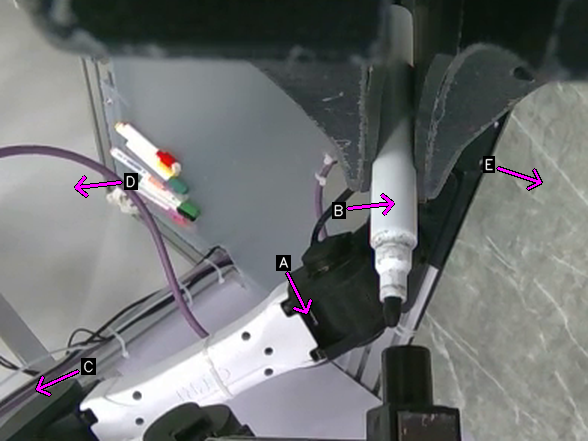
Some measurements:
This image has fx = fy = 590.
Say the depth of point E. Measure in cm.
43.4
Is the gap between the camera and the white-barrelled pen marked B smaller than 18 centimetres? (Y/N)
Y
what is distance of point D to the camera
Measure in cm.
110.2
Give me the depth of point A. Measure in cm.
46.6
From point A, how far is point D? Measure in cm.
76.0
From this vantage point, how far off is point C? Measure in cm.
70.2
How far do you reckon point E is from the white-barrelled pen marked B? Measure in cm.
36.5
